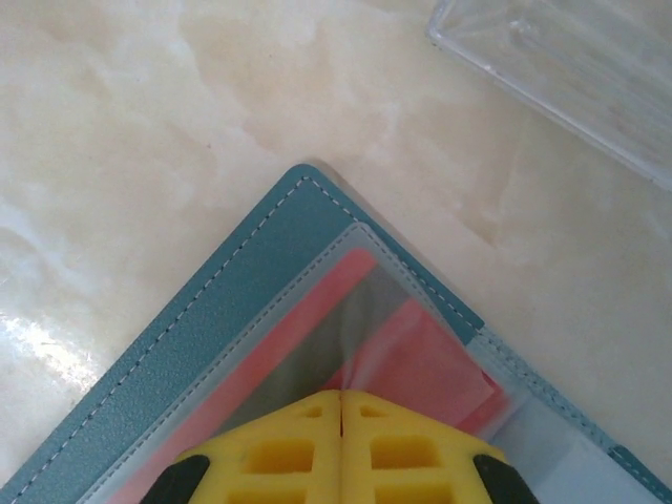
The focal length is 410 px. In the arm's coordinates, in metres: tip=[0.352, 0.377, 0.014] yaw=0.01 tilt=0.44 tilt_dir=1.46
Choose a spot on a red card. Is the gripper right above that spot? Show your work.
Red card: pixel (420, 362)
Where the gripper would land: (337, 404)
Gap right in the picture ≈ 0.020 m
Gap up in the picture ≈ 0.010 m
Picture right, in the arm's axes = (cos(yaw), sin(yaw)) = (cos(0.01), sin(0.01)) = (1.000, 0.010)
Picture up, in the arm's axes = (-sin(yaw), cos(yaw)) = (-0.010, 1.000)
Move = gap right · picture right + gap up · picture up = 0.020 · (1.000, 0.010) + 0.010 · (-0.010, 1.000) = (0.020, 0.010) m
New position = tip + move = (0.352, 0.377) + (0.020, 0.010) = (0.372, 0.387) m
Length of the move = √(0.020² + 0.010²) = 0.022 m
Lined up (within 0.02 m)? 0.022 ≥ 0.02, so no
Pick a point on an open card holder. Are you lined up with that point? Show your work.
Open card holder: pixel (201, 316)
Where the gripper would land: (337, 404)
Gap right in the picture ≈ -0.032 m
Gap up in the picture ≈ 0.021 m
Picture right, in the arm's axes = (cos(yaw), sin(yaw)) = (cos(0.01), sin(0.01)) = (1.000, 0.010)
Picture up, in the arm's axes = (-sin(yaw), cos(yaw)) = (-0.010, 1.000)
Move = gap right · picture right + gap up · picture up = -0.032 · (1.000, 0.010) + 0.021 · (-0.010, 1.000) = (-0.032, 0.021) m
New position = tip + move = (0.352, 0.377) + (-0.032, 0.021) = (0.320, 0.398) m
Length of the move = √((-0.032)² + 0.021²) = 0.038 m
Lined up (within 0.02 m)? 0.038 ≥ 0.02, so no
